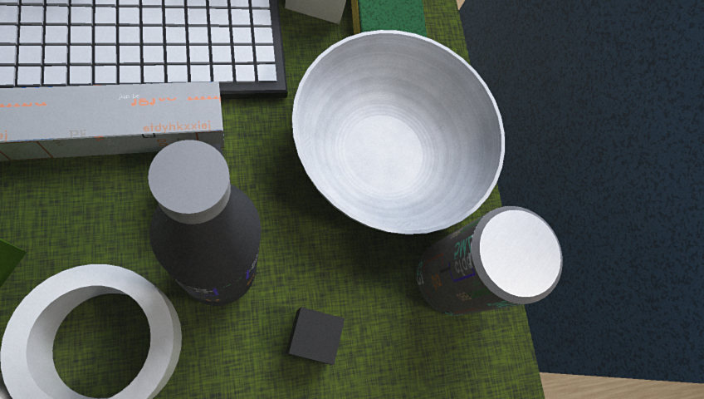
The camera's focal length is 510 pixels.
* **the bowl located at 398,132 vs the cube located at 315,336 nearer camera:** cube
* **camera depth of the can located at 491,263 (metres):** 0.330
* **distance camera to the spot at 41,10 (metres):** 0.428
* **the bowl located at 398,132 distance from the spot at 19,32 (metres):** 0.332
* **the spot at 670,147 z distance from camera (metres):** 0.569
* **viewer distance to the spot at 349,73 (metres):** 0.457
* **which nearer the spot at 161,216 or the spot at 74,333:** spot at 161,216
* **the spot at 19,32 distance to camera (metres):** 0.422
